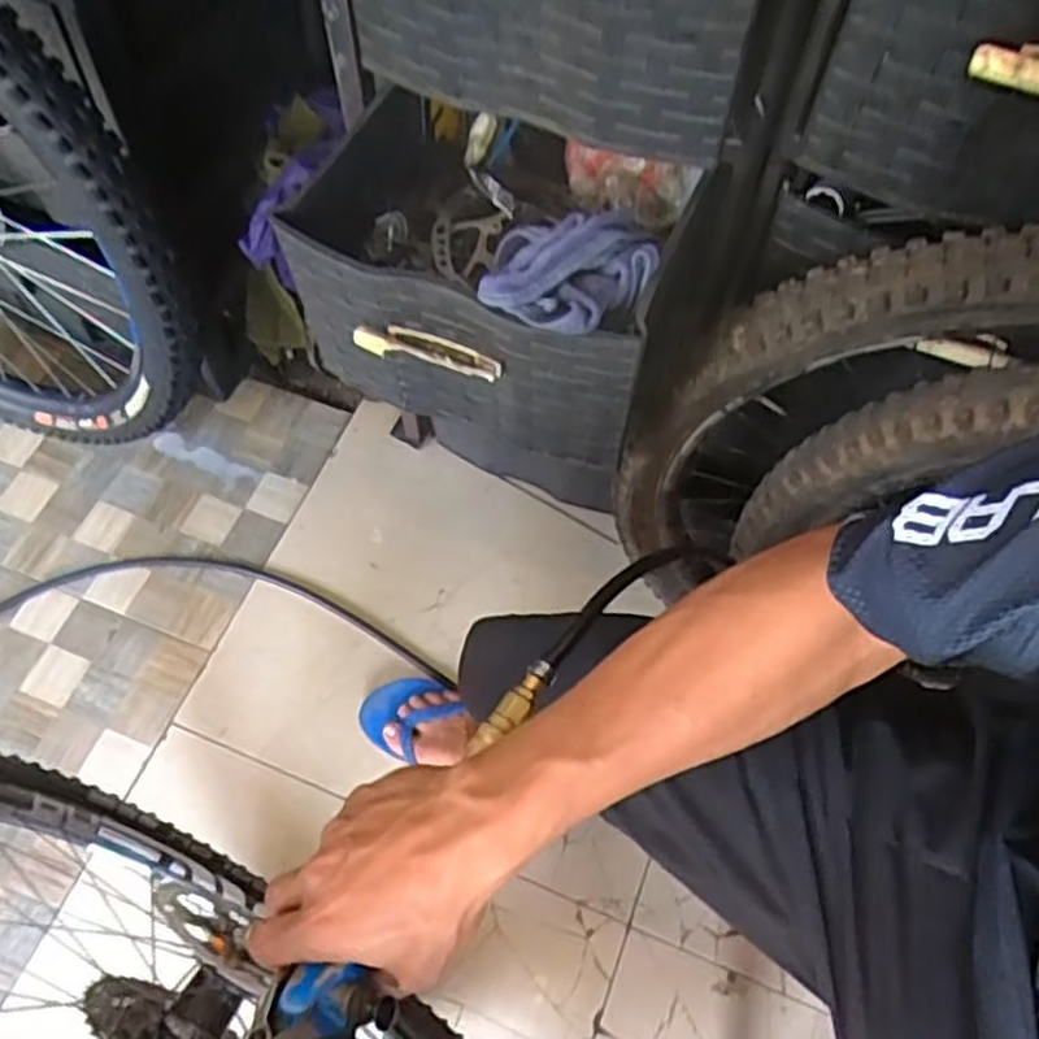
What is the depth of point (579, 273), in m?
0.59
